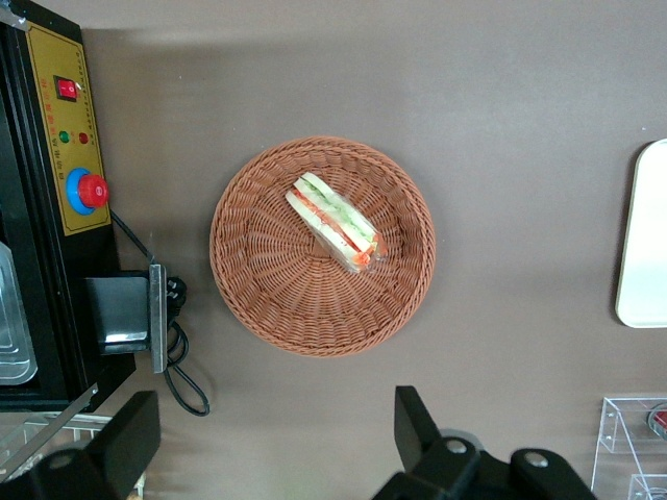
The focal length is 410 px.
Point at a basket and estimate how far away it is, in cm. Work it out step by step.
Location: (262, 293)
Edge pixels: (210, 246), (435, 246)
Size in pixels = 435 - 210 = 225 px
Actual size ~ 29.2 cm
Depth = focal length * actual size / size in pixels = 410 * 29.2 / 225 = 53.2 cm
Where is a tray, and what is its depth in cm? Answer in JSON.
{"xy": [646, 240], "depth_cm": 56.5}
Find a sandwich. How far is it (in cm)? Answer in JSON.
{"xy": [336, 221], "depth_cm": 46.9}
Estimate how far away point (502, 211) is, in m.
0.56
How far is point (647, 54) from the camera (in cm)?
51.3
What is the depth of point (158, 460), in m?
0.68
